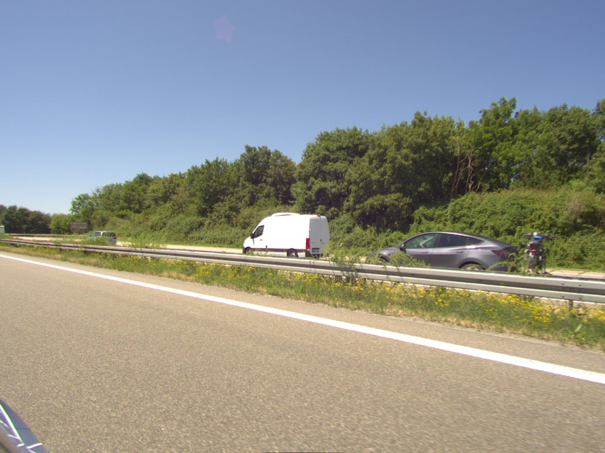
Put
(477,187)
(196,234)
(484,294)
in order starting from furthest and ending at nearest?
(196,234) → (477,187) → (484,294)

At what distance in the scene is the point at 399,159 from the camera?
33101 mm

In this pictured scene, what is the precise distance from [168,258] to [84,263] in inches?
240

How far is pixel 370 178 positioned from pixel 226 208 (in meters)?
25.1

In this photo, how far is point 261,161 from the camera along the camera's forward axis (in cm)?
5533

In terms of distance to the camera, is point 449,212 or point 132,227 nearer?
point 449,212

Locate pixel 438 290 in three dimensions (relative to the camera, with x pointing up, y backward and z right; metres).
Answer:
(-1.44, -8.73, 3.15)

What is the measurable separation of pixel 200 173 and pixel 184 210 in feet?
36.6

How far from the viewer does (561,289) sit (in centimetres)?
592

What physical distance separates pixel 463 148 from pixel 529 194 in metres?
11.5

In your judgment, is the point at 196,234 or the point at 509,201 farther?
the point at 196,234

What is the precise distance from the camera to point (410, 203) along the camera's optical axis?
33.5 metres

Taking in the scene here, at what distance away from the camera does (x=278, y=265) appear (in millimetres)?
10132

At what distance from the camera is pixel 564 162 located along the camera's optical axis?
1458 inches

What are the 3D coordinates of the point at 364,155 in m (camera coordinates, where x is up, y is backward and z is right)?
(6.63, -36.25, 5.94)

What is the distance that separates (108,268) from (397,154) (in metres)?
25.8

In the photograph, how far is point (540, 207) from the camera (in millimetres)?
26402

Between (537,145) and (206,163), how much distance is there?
1664 inches

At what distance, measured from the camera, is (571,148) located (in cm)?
3650

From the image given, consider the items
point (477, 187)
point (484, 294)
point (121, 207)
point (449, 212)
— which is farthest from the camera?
point (121, 207)

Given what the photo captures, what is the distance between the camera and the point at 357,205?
119 feet

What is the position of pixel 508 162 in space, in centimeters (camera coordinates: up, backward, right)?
(616, -3751, 2043)

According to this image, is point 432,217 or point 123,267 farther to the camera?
point 432,217
